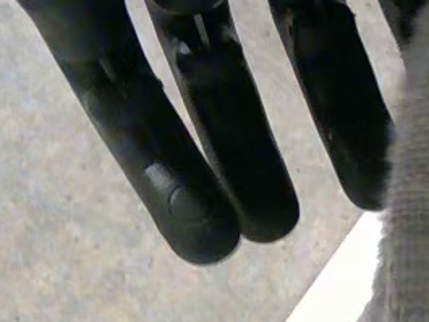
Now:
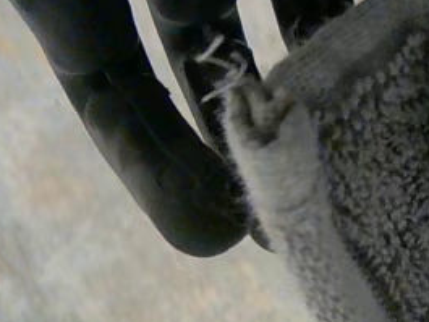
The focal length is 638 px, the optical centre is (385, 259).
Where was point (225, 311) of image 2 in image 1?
[67, 282]
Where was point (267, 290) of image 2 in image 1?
[105, 245]
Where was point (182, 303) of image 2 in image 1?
[14, 290]
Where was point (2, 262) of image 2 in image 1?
out of view
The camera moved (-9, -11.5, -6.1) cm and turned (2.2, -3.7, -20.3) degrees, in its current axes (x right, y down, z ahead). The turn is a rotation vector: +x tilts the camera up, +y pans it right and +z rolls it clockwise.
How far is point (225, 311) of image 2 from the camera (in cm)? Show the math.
In image 1: (67, 282)
Lens distortion: small
With the camera's turn undone = (67, 282) rotated by (-2.2, 3.7, 20.3) degrees = (124, 204)
Disparity in y = 204 - 311 = -107 px
Pixels from centre = 204 - 259 = -55 px
Depth = (focal length * move down - pixels from centre * move ahead) / disparity = (638 * (-11.5) - (-55) * (-6.1)) / (-107) = (-7337 - 335.5) / (-107) = -7672.5 / (-107) = 71.7 cm
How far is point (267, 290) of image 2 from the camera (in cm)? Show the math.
In image 1: (105, 245)
Lens distortion: small
With the camera's turn undone = (105, 245) rotated by (-2.2, 3.7, 20.3) degrees = (170, 183)
Disparity in y = 183 - 290 = -107 px
Pixels from centre = 183 - 259 = -76 px
Depth = (focal length * move down - pixels from centre * move ahead) / disparity = (638 * (-11.5) - (-76) * (-6.1)) / (-107) = (-7337 - 463.6) / (-107) = -7800.6 / (-107) = 72.9 cm
